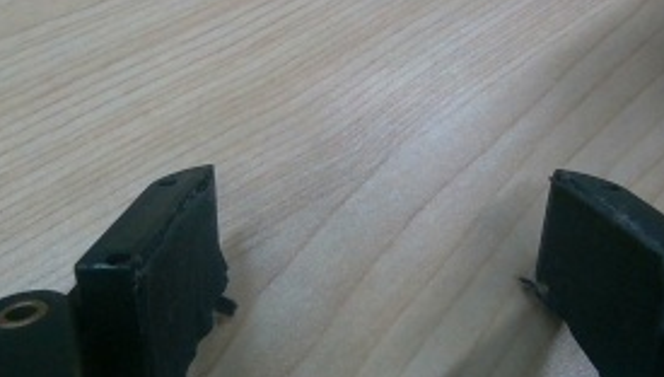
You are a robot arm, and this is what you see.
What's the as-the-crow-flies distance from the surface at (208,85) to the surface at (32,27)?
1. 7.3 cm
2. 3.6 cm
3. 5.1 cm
3.
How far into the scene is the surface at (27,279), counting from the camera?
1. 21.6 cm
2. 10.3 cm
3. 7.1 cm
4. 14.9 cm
2.
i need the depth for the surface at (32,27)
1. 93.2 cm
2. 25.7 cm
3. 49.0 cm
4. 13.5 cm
4.
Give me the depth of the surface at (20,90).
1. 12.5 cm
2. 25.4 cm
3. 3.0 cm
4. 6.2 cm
1.
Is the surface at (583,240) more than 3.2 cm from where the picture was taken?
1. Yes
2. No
1.
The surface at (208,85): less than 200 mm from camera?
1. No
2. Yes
2.
